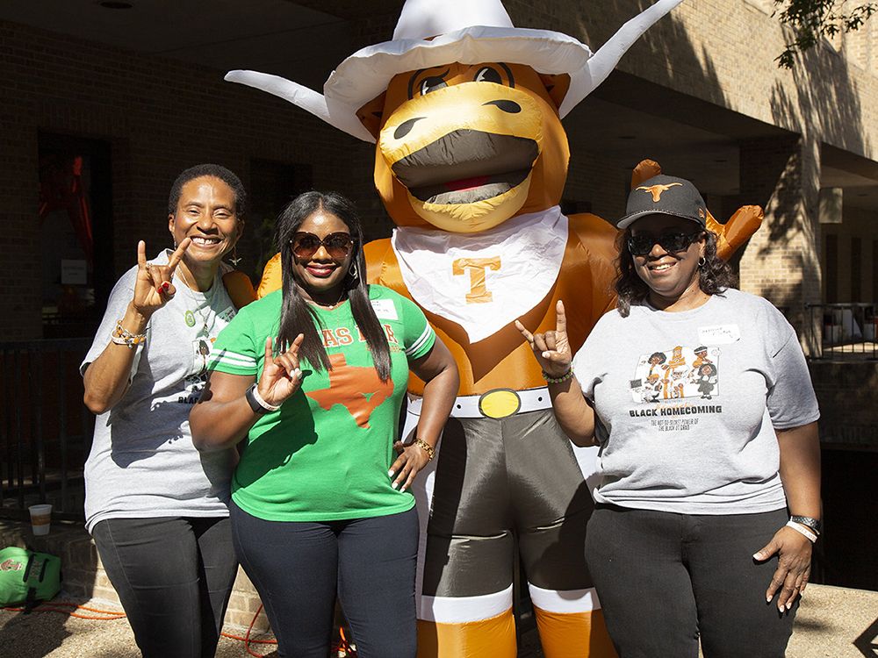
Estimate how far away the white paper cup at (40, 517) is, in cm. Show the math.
Opposite edges: (40, 504), (40, 535)
Physical size ≈ 18.5 cm
Apparent size = 535 - 504 = 31 px
Focal length ≈ 860 px
Distance = focal length × physical size / apparent size = 860 × 18.5 / 31 = 513.2 cm
